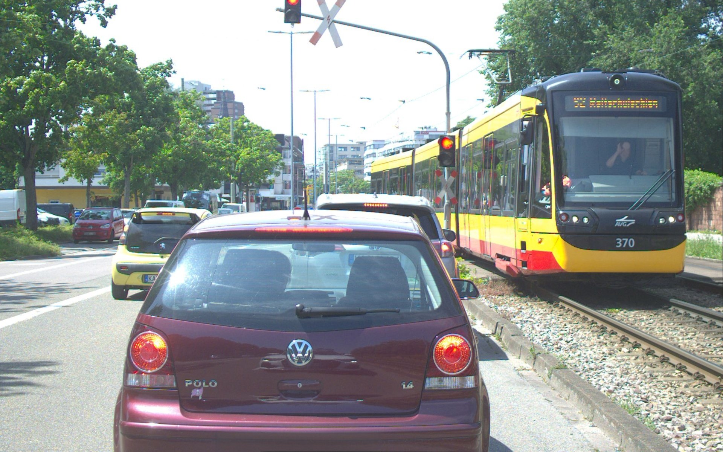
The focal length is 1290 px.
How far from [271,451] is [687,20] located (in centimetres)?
6370

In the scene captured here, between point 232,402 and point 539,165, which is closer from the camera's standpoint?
point 232,402

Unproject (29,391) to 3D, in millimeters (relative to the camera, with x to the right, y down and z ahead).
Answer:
(-2621, 1346, 10251)

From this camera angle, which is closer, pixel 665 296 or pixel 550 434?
pixel 550 434

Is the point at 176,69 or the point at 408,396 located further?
the point at 176,69

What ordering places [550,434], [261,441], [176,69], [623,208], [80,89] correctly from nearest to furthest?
[261,441] < [550,434] < [623,208] < [80,89] < [176,69]

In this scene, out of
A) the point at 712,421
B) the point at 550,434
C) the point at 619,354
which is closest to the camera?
the point at 550,434

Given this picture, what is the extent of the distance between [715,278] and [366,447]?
2031 centimetres

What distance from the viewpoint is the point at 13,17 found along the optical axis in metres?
51.1

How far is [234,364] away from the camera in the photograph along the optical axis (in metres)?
5.20

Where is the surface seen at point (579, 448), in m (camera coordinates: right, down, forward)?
(1.42, 1.45, 8.32)

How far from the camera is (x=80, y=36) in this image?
170ft

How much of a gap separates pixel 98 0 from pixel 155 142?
19197 millimetres

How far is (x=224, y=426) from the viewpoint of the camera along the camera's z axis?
203 inches

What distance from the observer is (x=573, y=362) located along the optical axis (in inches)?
468

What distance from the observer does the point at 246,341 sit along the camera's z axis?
5302 mm

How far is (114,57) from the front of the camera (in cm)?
5429

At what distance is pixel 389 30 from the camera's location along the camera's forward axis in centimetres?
2997

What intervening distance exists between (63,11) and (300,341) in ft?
157

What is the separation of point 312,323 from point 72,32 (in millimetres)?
48120

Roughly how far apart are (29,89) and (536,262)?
35.7 meters

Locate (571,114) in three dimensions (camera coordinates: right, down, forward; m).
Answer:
(3.31, -1.65, 20.16)

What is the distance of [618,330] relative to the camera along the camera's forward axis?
15.7 meters
